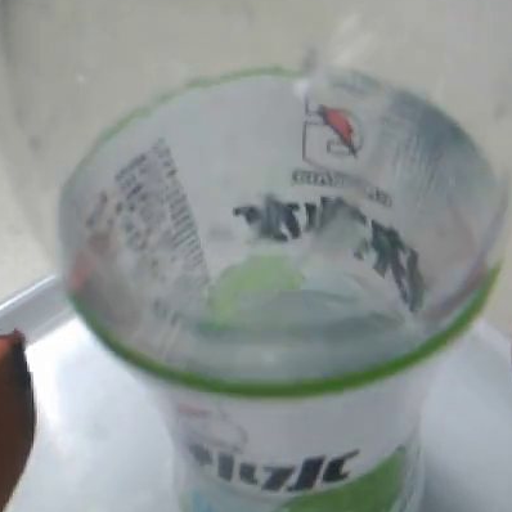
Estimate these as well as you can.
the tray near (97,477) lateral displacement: 0.022 m left
